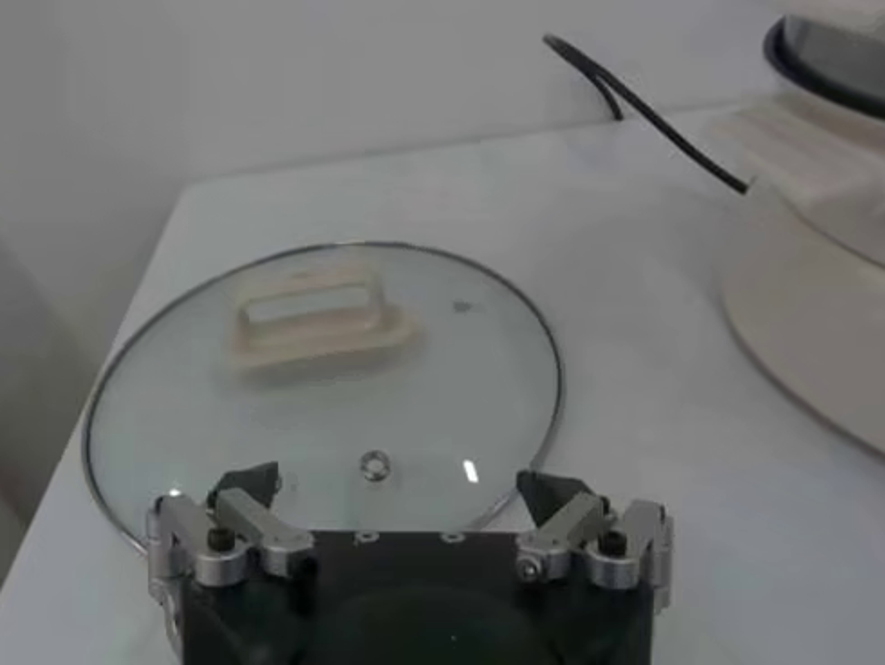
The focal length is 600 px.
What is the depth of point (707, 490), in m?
0.273
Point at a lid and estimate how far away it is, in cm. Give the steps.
Position in the image: (354, 364)
Edge pixels: (92, 399), (561, 379)
Apparent size = sqrt((561 - 92)^2 + (399 - 379)^2) = 469 px
Actual size ≈ 28.0 cm
Distance = focal length * actual size / apparent size = 600 * 28.0 / 469 = 35.8 cm
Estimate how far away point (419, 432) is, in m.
0.314
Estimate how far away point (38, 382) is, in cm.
75.5
